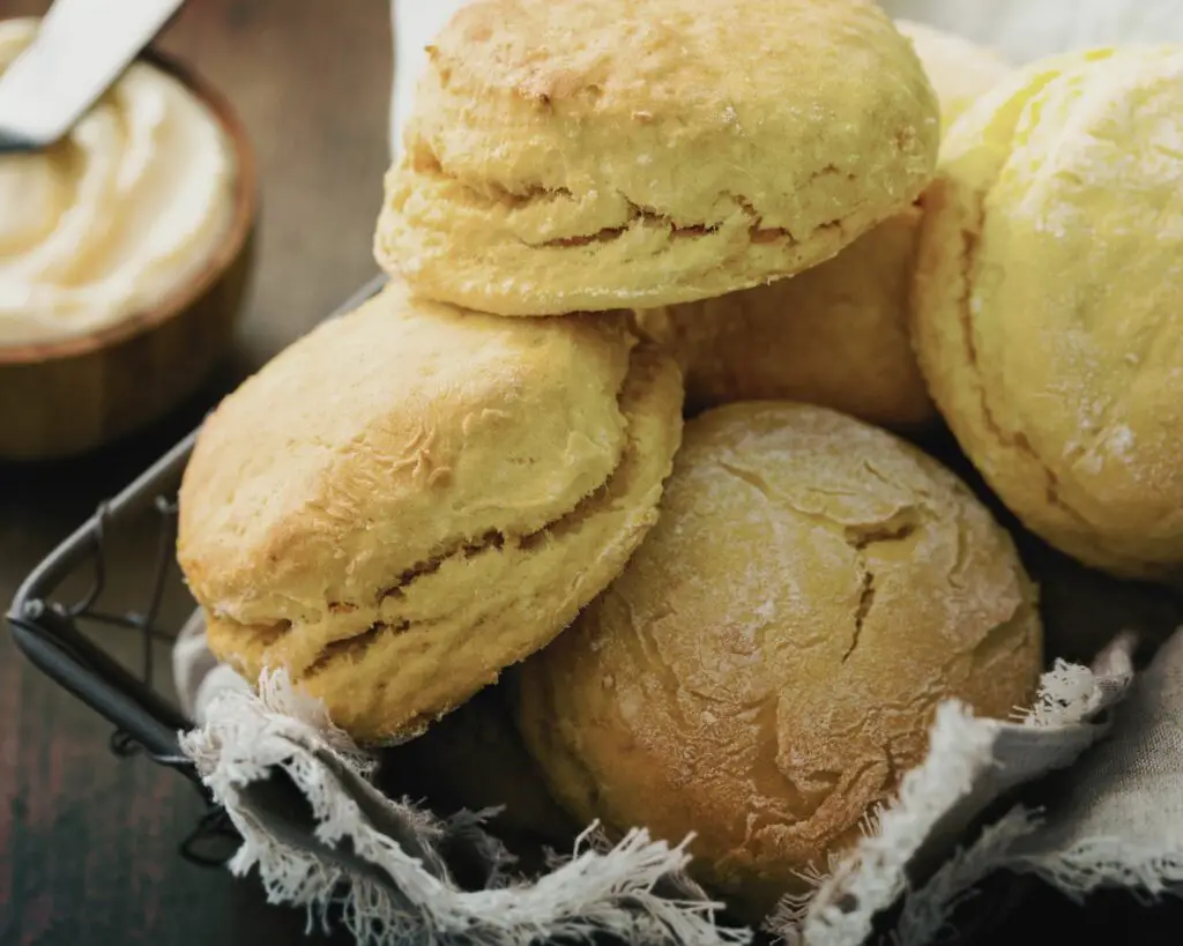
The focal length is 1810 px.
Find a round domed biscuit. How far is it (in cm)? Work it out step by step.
Position in the image: (779, 647)
Edge pixels: (580, 817), (959, 484)
Size in the image = √((959 − 580)² + (817 − 484)²) = 505 px
Physical size ≈ 6.7 cm
Distance = focal length × physical size ÷ size in the image = 1810 × 6.7 ÷ 505 = 24.0 cm
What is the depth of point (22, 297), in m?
0.30
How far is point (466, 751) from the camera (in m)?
0.25
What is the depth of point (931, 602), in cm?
24.1
